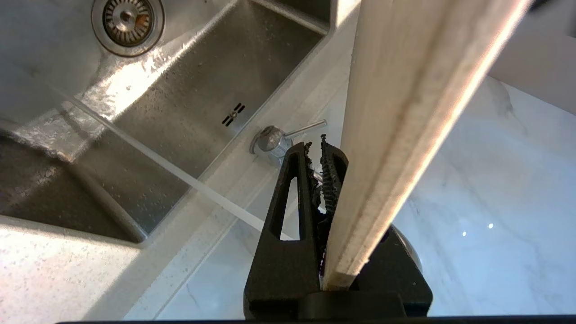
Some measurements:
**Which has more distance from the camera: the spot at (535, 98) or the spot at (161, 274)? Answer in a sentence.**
In this photo, of the spot at (161, 274) and the spot at (535, 98), the more distant one is the spot at (535, 98).

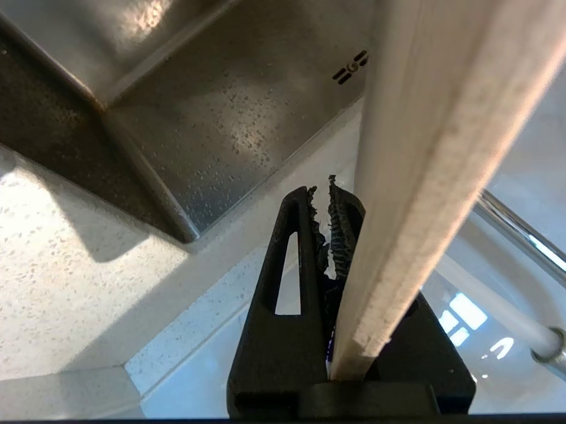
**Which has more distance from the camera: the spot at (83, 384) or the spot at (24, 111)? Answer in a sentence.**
In this photo, of the spot at (24, 111) and the spot at (83, 384), the more distant one is the spot at (83, 384).

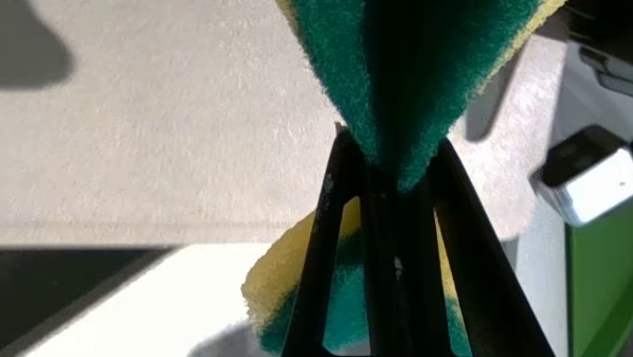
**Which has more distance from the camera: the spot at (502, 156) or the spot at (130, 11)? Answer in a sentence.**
In this photo, of the spot at (130, 11) and the spot at (502, 156), the more distant one is the spot at (502, 156).

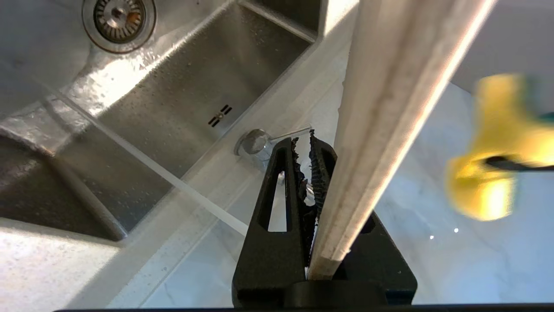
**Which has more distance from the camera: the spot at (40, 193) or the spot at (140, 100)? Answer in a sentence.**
In this photo, of the spot at (140, 100) and the spot at (40, 193), the more distant one is the spot at (140, 100).

